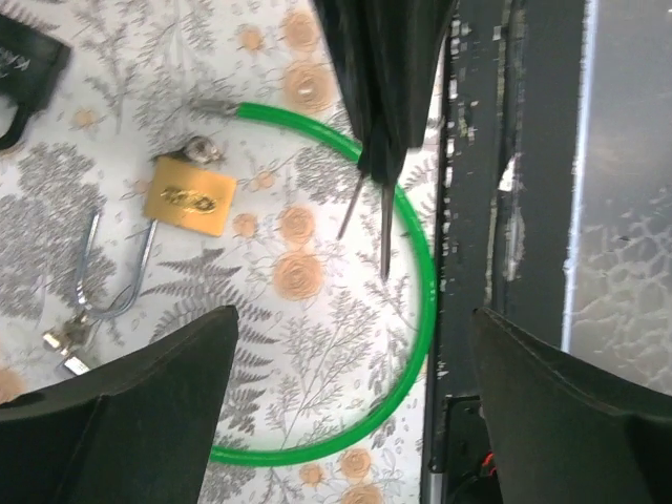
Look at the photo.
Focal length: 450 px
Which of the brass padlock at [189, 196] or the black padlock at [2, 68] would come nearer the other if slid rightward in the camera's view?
the black padlock
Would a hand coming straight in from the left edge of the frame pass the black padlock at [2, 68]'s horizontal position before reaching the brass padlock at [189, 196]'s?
yes
